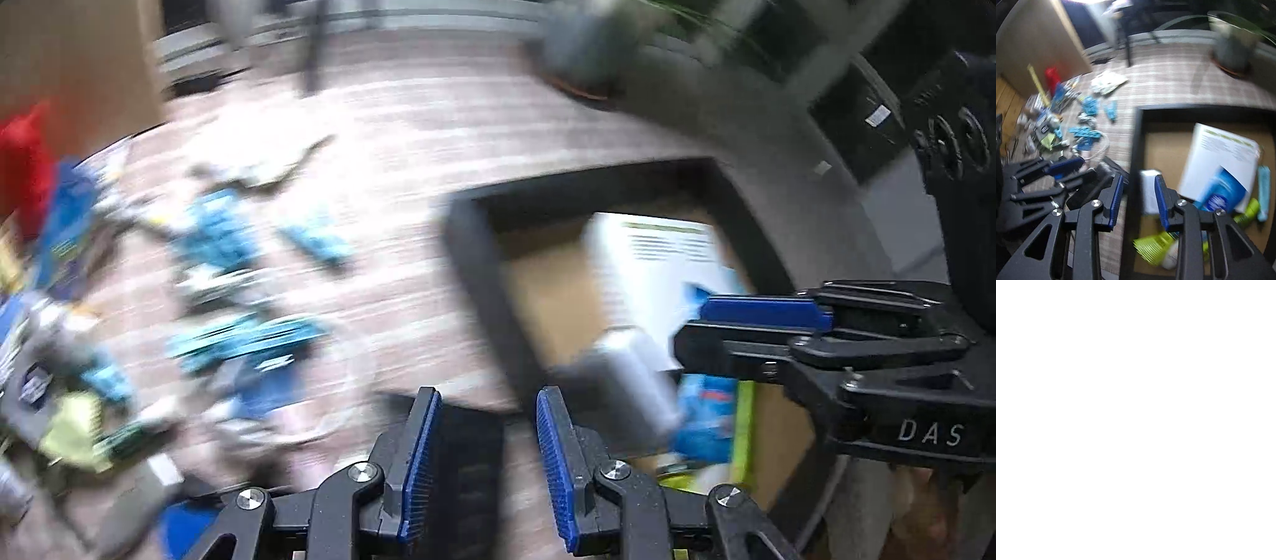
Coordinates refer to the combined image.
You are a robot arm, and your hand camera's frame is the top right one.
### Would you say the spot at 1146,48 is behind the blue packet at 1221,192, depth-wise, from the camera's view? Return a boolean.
True

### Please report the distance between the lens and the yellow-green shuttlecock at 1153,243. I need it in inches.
It's roughly 6.4 in from the lens.

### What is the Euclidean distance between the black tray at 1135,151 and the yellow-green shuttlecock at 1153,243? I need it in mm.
~157 mm

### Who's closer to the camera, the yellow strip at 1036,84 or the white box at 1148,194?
Looks like the white box.

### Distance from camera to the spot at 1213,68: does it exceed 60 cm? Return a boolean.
False

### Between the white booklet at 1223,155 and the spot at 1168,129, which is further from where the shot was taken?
I'd go with the spot at 1168,129.

